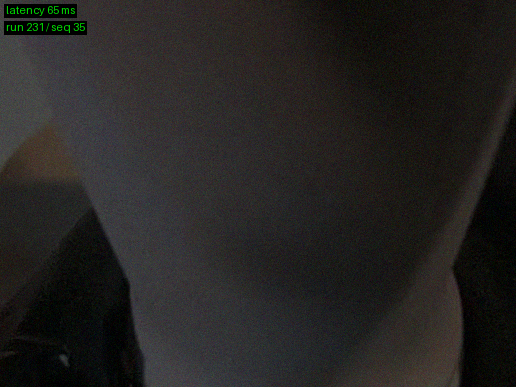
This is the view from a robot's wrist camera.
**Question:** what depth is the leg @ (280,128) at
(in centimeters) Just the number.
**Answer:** 4.6

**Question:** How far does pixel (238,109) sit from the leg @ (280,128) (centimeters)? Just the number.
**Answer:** 0.4

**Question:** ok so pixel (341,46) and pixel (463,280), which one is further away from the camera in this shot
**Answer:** pixel (463,280)

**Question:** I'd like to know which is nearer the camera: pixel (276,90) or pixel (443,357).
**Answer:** pixel (276,90)

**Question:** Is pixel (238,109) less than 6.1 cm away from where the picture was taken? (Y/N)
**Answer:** Y

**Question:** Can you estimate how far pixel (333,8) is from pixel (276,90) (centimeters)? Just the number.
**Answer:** 0.8

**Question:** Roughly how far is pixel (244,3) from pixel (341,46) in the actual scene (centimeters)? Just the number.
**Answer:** 0.9

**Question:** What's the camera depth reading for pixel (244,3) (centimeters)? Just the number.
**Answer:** 4.0

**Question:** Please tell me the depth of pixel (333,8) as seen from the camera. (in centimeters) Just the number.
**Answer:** 4.0

